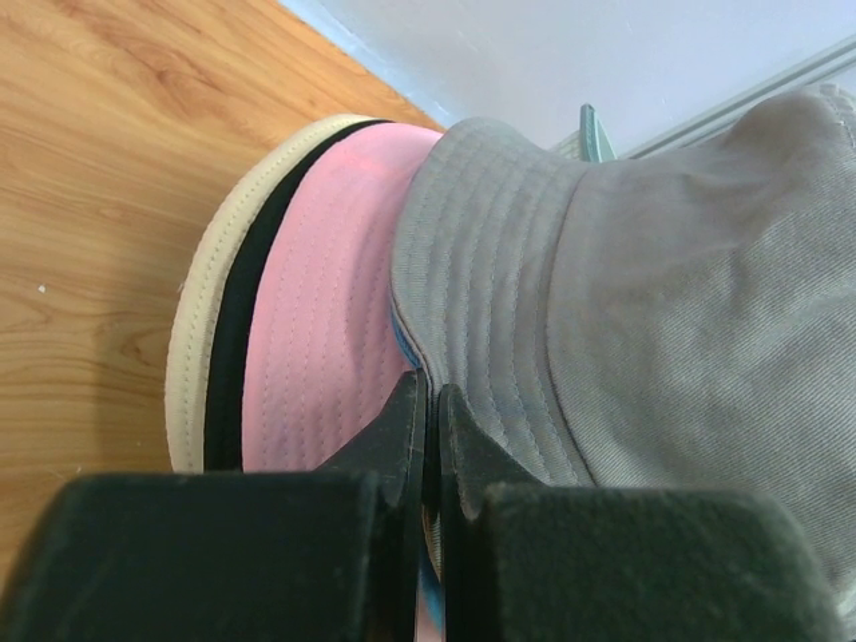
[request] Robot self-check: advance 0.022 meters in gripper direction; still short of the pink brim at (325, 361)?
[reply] no
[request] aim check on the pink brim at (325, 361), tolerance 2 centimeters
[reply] no
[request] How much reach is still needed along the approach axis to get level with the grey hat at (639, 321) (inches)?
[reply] 0.4 inches
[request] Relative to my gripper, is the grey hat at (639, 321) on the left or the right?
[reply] right
